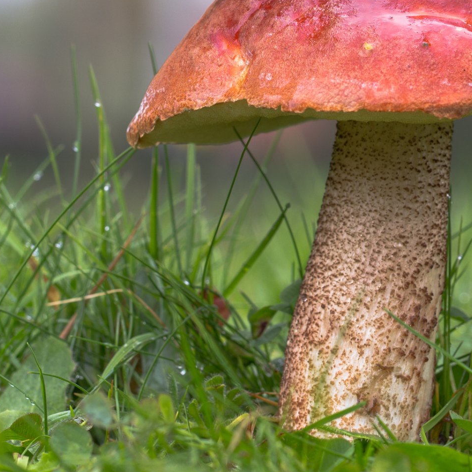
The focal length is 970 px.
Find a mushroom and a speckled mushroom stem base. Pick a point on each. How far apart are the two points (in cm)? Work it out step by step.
Mushroom: pixel (386, 130), depth ≈ 28.9 cm
Speckled mushroom stem base: pixel (371, 281), depth ≈ 29.1 cm
Difference in the image plane ≈ 4.6 cm
Depth difference = 29.1 - 28.9 = 0.2 cm
Distance = √(difference in the image plane² + depth difference²) = √(4.6² + 0.2²) = 4.6 cm
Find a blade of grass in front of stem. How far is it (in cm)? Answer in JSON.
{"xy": [471, 372], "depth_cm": 26.8}
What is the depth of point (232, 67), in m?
0.265
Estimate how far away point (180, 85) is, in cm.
26.9
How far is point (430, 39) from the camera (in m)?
0.249
